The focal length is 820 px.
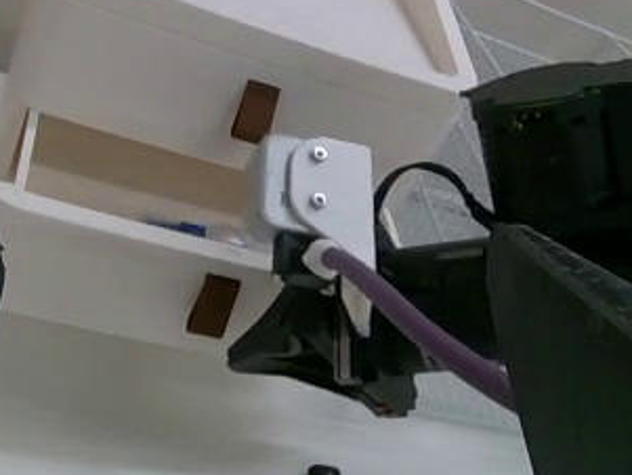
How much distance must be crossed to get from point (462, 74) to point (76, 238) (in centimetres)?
25.8

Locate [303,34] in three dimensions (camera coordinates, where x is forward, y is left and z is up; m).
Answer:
(0.460, 0.007, 0.116)

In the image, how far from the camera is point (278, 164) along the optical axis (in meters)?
0.302

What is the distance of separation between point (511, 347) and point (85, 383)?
44.1 cm

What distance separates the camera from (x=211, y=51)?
1.469 feet

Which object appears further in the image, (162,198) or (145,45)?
(162,198)

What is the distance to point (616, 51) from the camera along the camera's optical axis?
0.808 metres

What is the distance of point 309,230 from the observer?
11.61 inches

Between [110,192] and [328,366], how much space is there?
187mm

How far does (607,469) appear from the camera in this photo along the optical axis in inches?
4.09

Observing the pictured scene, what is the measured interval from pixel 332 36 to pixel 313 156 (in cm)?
21.8

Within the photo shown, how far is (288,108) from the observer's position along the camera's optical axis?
18.97 inches

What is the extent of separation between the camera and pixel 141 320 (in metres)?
0.461

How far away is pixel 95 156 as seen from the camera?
49.3 cm

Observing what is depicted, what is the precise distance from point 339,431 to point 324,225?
0.345m

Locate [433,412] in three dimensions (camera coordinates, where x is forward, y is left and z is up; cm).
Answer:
(66.9, -9.2, -13.6)

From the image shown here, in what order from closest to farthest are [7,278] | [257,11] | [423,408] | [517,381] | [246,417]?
[517,381] → [7,278] → [257,11] → [246,417] → [423,408]

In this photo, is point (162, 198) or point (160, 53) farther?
point (162, 198)

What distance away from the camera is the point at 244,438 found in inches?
22.29

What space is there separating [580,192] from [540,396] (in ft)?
0.691

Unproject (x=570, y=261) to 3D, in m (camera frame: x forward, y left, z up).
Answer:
(0.124, -0.037, -0.003)

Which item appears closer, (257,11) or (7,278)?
(7,278)

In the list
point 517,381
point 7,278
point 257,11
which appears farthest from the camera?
point 257,11
